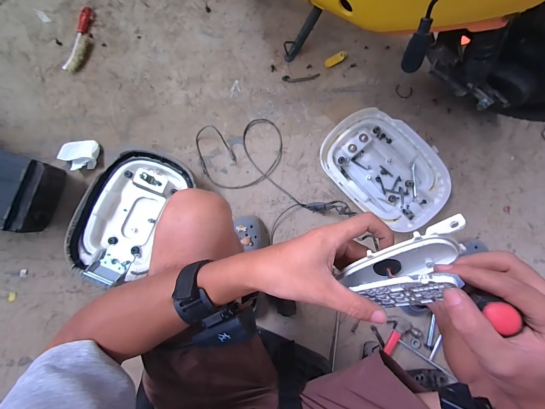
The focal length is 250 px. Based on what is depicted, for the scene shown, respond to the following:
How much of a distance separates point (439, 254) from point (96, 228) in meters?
0.744

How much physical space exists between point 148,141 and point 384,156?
0.705 m

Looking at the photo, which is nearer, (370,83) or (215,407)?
(215,407)

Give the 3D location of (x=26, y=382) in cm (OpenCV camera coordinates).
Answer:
(-21.6, 15.6, 22.4)

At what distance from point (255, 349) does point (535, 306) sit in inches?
14.59

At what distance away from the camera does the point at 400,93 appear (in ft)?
2.526

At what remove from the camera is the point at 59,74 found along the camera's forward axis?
0.797m

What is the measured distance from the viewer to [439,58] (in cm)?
57.2

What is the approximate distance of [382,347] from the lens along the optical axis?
657mm

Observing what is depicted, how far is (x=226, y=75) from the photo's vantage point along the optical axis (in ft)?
2.631

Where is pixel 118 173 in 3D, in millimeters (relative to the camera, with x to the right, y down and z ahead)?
(-410, -82, 682)

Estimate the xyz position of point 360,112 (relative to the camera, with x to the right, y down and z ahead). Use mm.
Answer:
(262, -272, 740)

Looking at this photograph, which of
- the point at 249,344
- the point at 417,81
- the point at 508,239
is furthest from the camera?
the point at 417,81

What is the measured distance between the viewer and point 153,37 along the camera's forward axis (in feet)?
2.719

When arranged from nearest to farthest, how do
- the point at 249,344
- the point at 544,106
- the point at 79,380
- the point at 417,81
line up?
the point at 79,380
the point at 249,344
the point at 544,106
the point at 417,81

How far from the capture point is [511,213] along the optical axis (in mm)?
700

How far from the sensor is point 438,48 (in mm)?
565

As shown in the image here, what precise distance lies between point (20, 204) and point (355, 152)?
33.54 inches

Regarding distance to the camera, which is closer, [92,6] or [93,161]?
[93,161]

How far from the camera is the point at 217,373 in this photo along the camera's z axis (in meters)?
0.347

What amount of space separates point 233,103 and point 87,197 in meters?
0.478

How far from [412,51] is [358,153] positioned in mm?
367

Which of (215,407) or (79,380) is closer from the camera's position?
(79,380)
